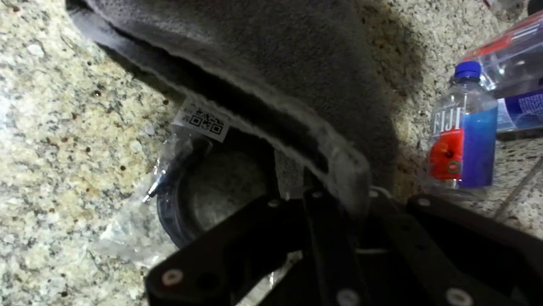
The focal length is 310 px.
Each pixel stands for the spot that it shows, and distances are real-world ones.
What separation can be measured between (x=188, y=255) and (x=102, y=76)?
266mm

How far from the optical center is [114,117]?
29.6 centimetres

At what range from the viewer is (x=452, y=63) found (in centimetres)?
46.4

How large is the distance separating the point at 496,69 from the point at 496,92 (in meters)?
0.033

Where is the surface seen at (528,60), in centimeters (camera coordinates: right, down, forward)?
(30.9, -11.2, 37.8)

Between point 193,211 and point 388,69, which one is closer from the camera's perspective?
point 193,211

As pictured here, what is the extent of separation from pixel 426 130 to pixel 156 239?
371 millimetres

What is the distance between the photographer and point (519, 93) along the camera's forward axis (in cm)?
40.6

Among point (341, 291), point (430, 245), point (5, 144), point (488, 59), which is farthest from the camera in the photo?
point (488, 59)

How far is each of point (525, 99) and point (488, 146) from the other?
0.260 feet

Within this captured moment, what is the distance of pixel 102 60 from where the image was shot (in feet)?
0.974

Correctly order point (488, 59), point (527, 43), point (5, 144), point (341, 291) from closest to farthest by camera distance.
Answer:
point (341, 291) → point (5, 144) → point (527, 43) → point (488, 59)

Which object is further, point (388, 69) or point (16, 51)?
point (388, 69)

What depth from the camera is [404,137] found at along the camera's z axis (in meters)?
0.421

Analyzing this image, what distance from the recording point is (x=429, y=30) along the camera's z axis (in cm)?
45.1

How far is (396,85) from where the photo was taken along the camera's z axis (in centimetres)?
42.1

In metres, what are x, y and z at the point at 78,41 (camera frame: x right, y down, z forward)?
(-0.182, -0.105, 0.291)

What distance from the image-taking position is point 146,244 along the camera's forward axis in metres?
0.295

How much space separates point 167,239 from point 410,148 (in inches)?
12.91

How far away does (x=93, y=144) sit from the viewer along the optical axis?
288 mm

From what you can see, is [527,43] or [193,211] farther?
[527,43]

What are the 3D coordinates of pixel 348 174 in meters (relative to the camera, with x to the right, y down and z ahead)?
(0.027, 0.008, 0.115)

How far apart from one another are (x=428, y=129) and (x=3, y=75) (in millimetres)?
482
